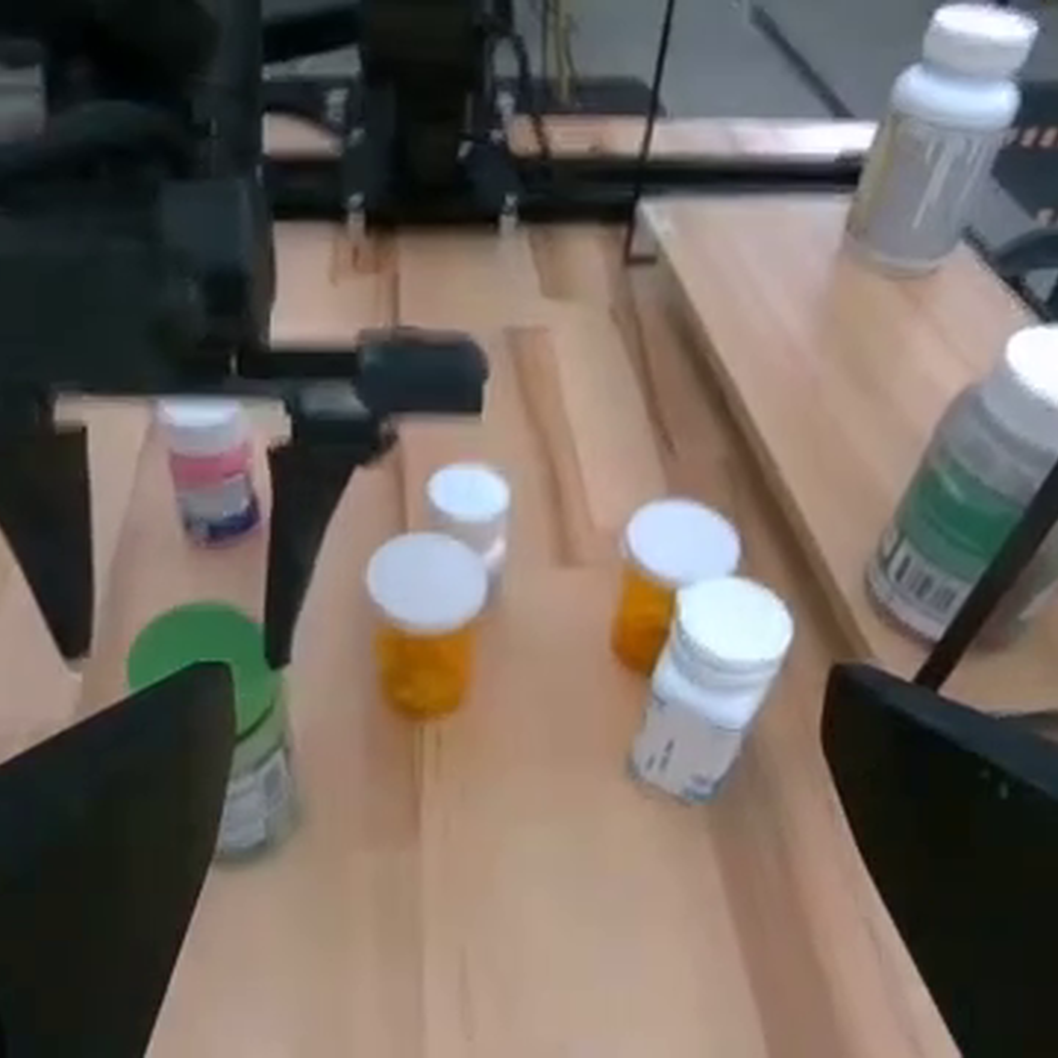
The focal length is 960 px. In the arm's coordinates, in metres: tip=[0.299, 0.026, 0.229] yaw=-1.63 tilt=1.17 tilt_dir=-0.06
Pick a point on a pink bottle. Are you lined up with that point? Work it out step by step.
Pink bottle: pixel (210, 465)
Spot straight below the gripper: below the image
Offset right in the image ≈ -0.115 m
Offset up in the image ≈ 0.259 m
Image right, in the arm's axes = (cos(yaw), sin(yaw)) = (cos(-1.63), sin(-1.63)) = (-0.059, -0.998)
Image up, in the arm's axes = (-sin(yaw), cos(yaw)) = (0.998, -0.059)
Move = offset right × image right + offset up × image up = -0.115 × (-0.059, -0.998) + 0.259 × (0.998, -0.059) = (0.265, 0.099) m
Target = tip + move = (0.299, 0.026) + (0.265, 0.099) = (0.564, 0.125) m
Distance to move = √(0.265² + 0.099²) = 0.283 m
Lined up (within 0.02 m)? 0.283 ≥ 0.02, so no
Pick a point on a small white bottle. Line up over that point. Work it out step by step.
Small white bottle: pixel (465, 506)
Spot straight below the gripper: below the image
Offset right in the image ≈ -0.003 m
Offset up in the image ≈ 0.221 m
Image right, in the arm's axes = (cos(yaw), sin(yaw)) = (cos(-1.63), sin(-1.63)) = (-0.059, -0.998)
Image up, in the arm's axes = (-sin(yaw), cos(yaw)) = (0.998, -0.059)
Move = offset right × image right + offset up × image up = -0.003 × (-0.059, -0.998) + 0.221 × (0.998, -0.059) = (0.221, -0.010) m
Target = tip + move = (0.299, 0.026) + (0.221, -0.010) = (0.520, 0.016) m
Distance to move = √(0.221² + (-0.010)²) = 0.221 m
Lined up already (within 0.02 m)? 0.221 ≥ 0.02, so no
